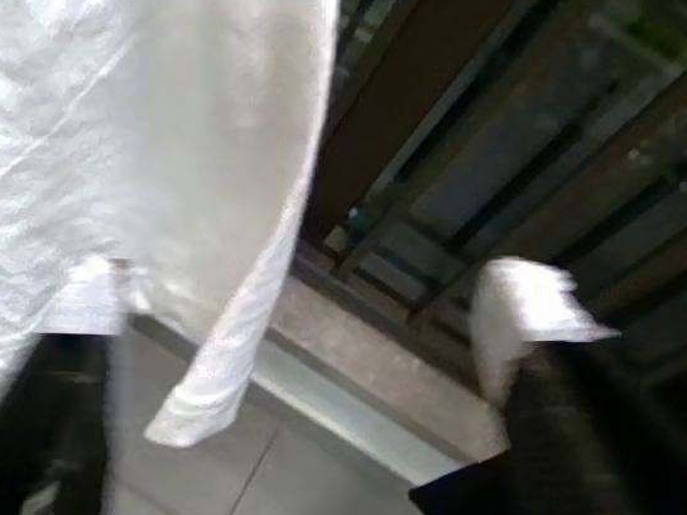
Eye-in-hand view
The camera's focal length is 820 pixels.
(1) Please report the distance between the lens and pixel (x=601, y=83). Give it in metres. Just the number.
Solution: 0.827
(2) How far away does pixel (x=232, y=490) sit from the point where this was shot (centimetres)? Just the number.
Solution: 126.5
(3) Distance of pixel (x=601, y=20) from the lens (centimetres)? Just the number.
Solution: 77.9
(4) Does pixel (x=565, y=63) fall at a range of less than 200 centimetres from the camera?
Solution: yes
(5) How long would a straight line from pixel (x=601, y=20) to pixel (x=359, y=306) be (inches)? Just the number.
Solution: 20.5
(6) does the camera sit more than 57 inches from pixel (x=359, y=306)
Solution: no
